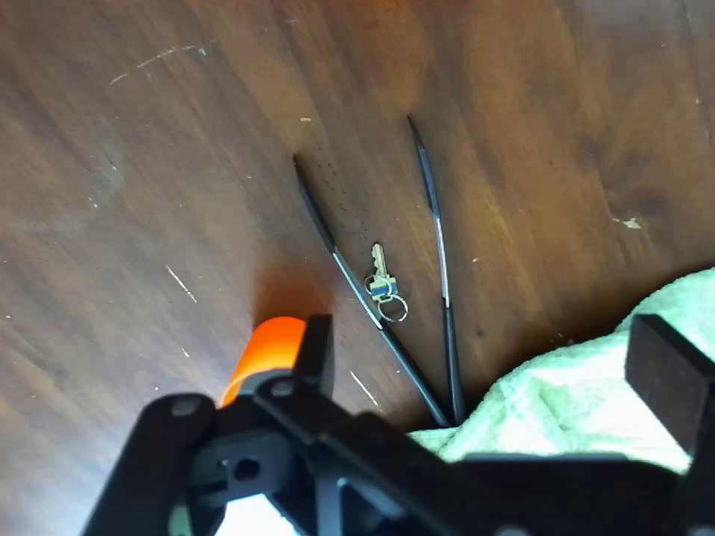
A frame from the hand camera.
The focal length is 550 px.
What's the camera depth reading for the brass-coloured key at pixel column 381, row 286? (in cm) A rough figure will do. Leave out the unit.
43
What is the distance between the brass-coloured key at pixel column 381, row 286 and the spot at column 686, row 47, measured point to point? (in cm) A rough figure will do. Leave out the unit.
27
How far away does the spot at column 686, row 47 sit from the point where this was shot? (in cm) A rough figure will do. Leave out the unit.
36
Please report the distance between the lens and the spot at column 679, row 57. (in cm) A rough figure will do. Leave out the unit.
36
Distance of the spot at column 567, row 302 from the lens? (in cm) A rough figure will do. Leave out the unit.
45
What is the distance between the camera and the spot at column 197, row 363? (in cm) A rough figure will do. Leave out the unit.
46
